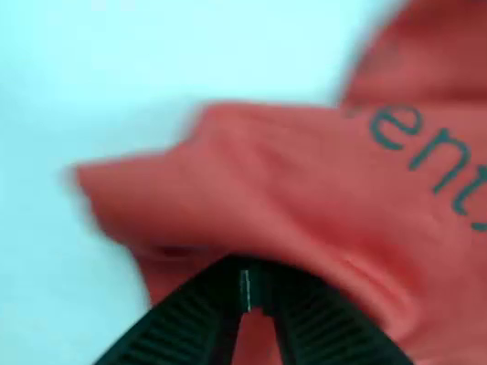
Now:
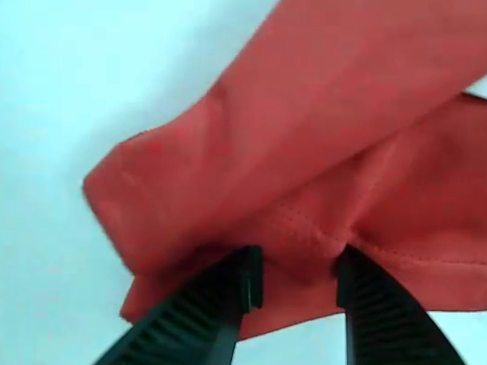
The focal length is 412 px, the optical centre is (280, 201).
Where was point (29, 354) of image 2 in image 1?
[68, 328]
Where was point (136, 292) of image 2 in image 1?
hidden
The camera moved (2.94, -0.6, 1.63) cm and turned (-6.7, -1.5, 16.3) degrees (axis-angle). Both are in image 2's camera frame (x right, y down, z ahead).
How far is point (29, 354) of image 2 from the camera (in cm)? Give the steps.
In image 1: (68, 328)
Lens distortion: small
Without the rotation = (68, 328) rotated by (6.7, 1.5, -16.3) degrees = (124, 326)
Shift in x = 124 - 29 = 95 px
Pixels from centre = 124 - 280 = -156 px
Depth = (focal length * move right - pixels from centre * move ahead) / shift = (412 * 2.94 - (-156) * 1.63) / 95 = (1211.28 - (-254.28)) / 95 = 1465.56 / 95 = 15.4 cm
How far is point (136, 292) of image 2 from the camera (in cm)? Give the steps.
In image 1: hidden, so can't triangulate
Depth: about 14.4 cm
